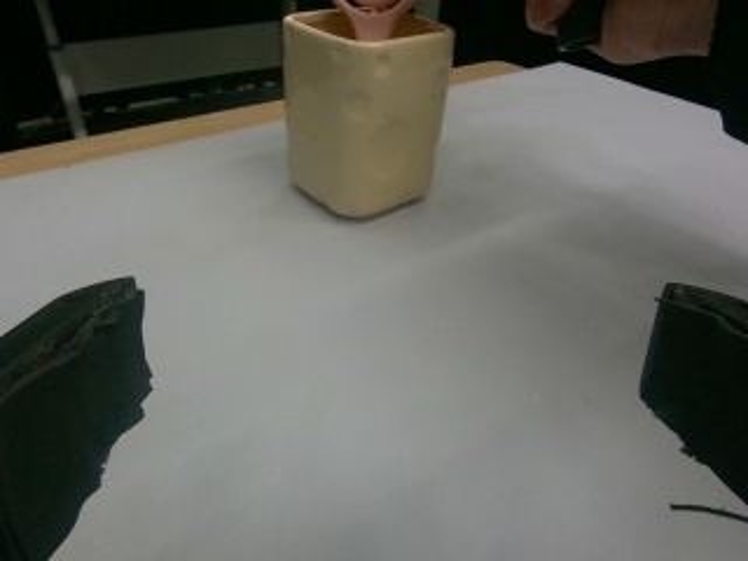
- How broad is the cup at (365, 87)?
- I'd put it at 9.7cm.
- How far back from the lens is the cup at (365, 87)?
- I'd say 27.6cm.
